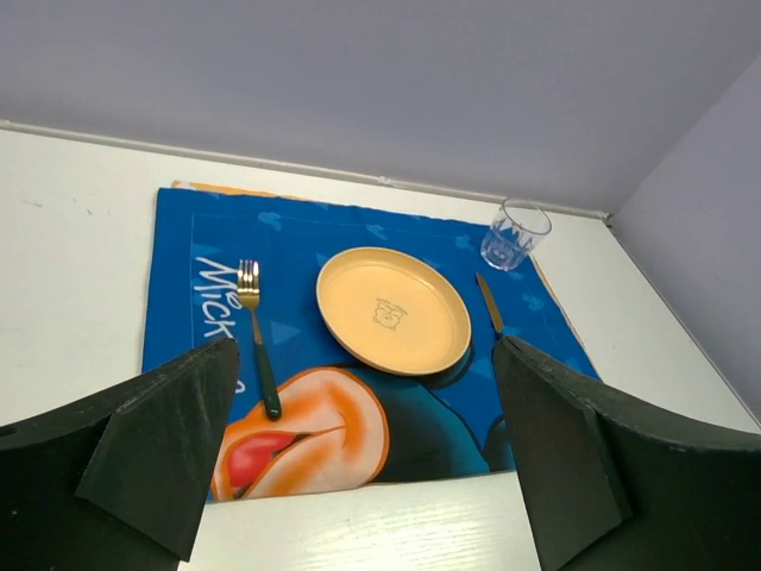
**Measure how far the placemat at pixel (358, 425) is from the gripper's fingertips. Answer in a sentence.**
The gap from the gripper tips to the placemat at pixel (358, 425) is around 13.3 inches.

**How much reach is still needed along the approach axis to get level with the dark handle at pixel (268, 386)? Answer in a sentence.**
The approach-axis offset between the TCP and the dark handle at pixel (268, 386) is 5.3 inches.

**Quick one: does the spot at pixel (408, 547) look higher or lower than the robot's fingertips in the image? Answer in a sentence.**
The spot at pixel (408, 547) is lower in the image.

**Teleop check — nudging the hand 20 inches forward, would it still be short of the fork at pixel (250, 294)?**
no

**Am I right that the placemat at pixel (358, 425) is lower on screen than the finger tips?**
Yes.

